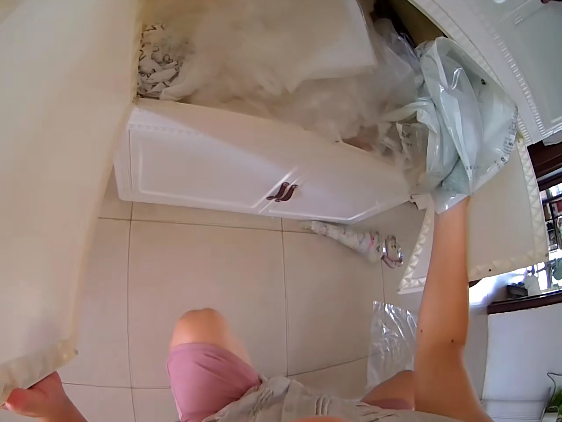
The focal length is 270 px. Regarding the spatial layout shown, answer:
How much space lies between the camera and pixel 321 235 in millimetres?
976

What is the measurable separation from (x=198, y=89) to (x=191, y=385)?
500 mm

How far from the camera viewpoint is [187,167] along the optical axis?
0.584m

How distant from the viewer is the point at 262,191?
720 millimetres

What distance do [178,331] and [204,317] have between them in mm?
54

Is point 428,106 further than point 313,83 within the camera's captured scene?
No

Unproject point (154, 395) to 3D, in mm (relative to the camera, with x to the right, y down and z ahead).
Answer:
(-356, 536, 593)

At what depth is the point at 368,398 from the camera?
0.588 meters

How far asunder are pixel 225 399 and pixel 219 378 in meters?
0.045

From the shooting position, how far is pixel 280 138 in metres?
0.514

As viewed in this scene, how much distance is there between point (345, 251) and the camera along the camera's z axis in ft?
3.410

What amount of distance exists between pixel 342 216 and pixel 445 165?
61.9 cm

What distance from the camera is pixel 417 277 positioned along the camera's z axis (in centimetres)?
48.3

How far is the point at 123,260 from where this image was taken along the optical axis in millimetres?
662

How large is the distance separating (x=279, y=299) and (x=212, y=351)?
47.1 cm

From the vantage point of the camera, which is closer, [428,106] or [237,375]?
[428,106]

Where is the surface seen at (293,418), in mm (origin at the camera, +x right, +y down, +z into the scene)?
(29, 286, 298)

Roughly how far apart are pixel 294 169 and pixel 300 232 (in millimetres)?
359

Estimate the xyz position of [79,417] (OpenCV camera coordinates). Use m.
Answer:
(-0.223, 0.235, 0.175)

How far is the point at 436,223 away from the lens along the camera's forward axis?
0.391 metres
